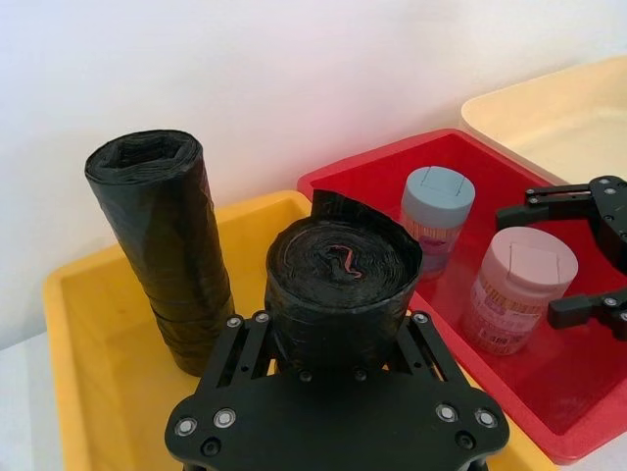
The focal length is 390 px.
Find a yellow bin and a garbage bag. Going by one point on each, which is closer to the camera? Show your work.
Yellow bin: at (77, 333), depth ≈ 22.6 cm
Garbage bag: at (339, 270), depth ≈ 12.2 cm
Compare the depths: 12.2 < 22.6
Closer: garbage bag
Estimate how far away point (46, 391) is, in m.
0.251
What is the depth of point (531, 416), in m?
0.172
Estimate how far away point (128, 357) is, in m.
0.264
